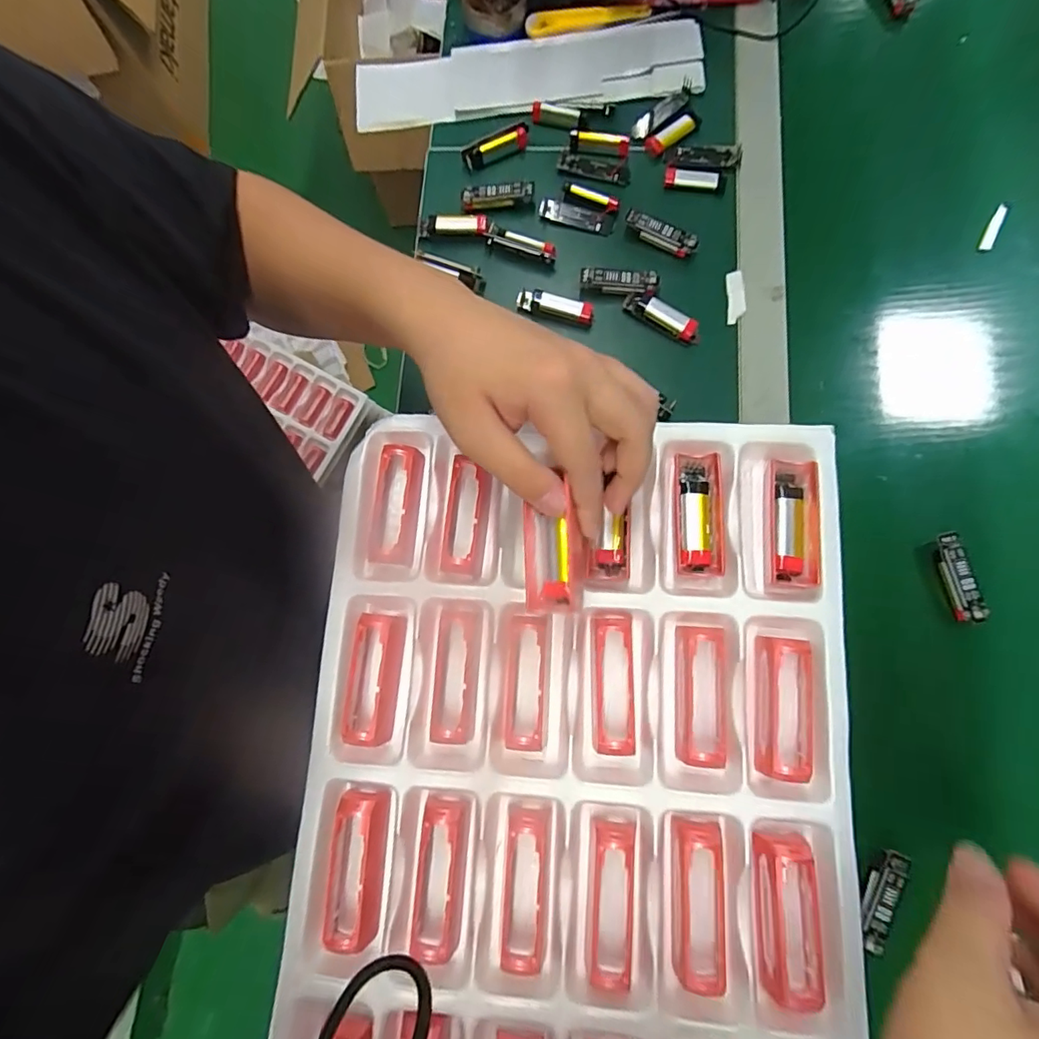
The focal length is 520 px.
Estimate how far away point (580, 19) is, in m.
0.51
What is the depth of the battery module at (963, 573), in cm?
40.1
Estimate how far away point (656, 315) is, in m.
0.44
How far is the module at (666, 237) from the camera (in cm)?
46.9
